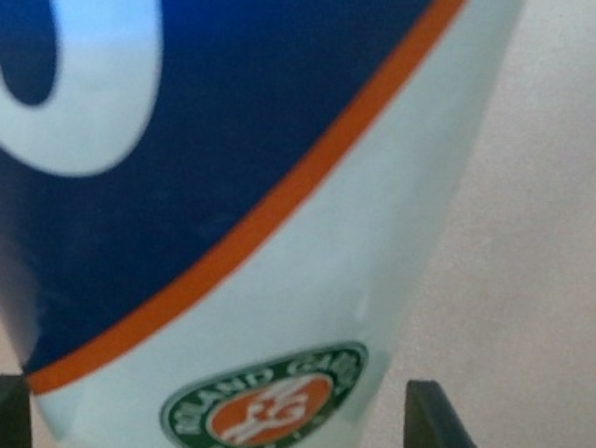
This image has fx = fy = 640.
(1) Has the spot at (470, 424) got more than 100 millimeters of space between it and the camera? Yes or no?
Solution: yes
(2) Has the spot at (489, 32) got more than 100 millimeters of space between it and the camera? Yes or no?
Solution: no
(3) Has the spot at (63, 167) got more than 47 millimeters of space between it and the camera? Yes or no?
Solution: yes
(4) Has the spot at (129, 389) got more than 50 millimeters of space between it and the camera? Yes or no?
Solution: yes
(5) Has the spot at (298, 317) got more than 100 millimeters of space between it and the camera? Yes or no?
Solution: no
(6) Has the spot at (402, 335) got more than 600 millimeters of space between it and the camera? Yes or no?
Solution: no
